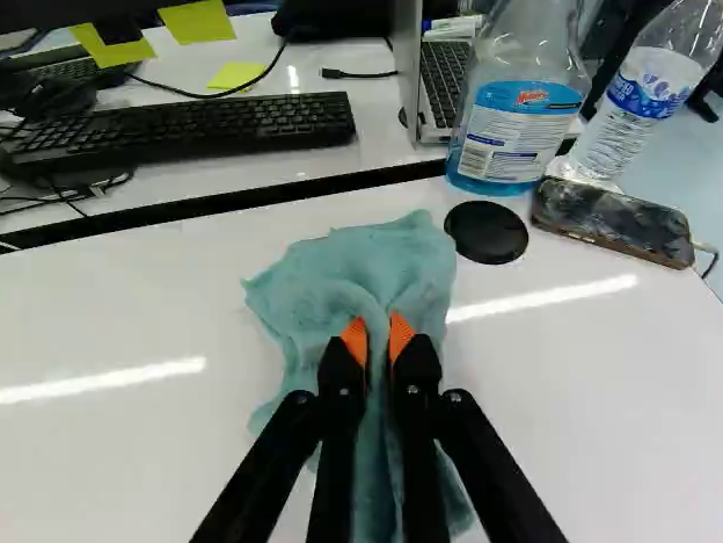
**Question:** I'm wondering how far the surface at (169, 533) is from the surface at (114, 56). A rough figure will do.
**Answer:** 20 in

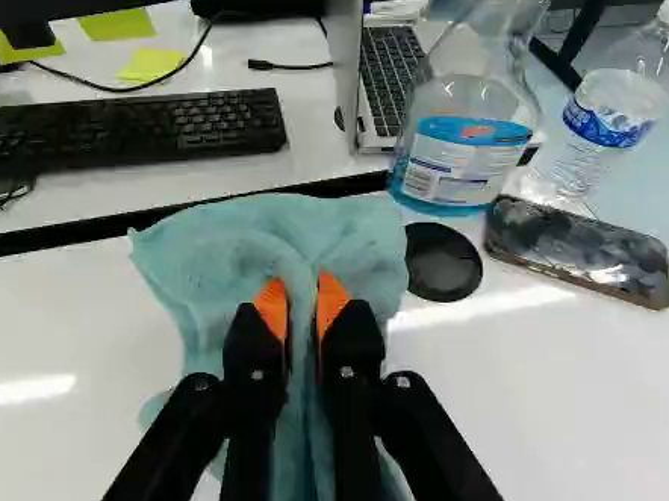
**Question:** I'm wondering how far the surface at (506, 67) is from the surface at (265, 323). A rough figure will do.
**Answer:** 10 in

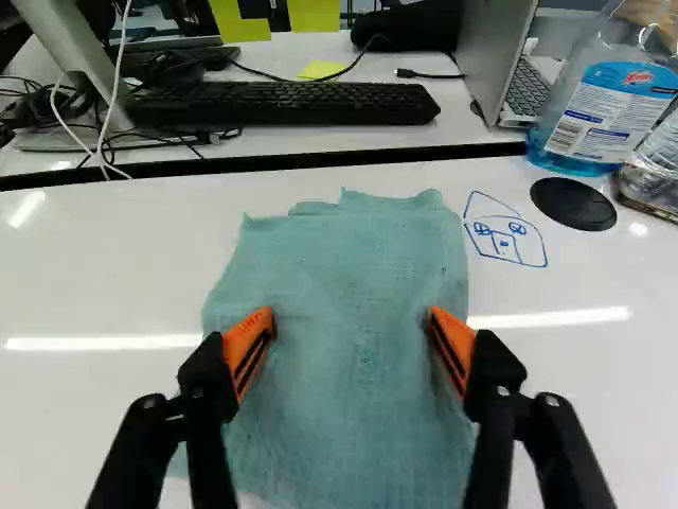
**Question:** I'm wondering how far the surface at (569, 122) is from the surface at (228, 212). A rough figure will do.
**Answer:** 15 in

